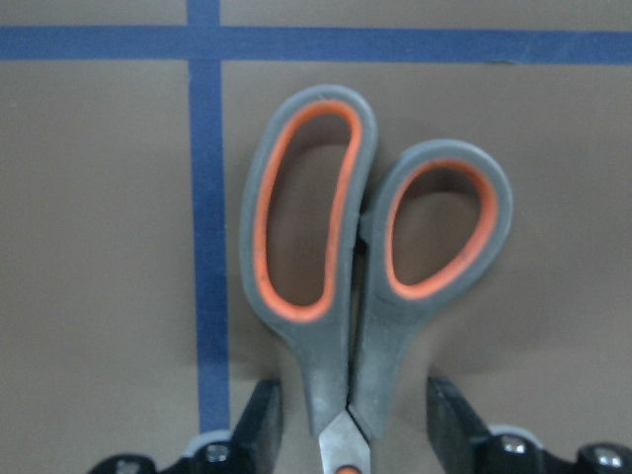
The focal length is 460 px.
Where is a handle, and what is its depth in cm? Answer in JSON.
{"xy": [314, 328], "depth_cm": 13.7}
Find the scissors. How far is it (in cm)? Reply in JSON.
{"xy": [348, 405], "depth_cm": 14.3}
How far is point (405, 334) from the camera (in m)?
0.14
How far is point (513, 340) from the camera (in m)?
0.15
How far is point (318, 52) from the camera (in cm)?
14.1
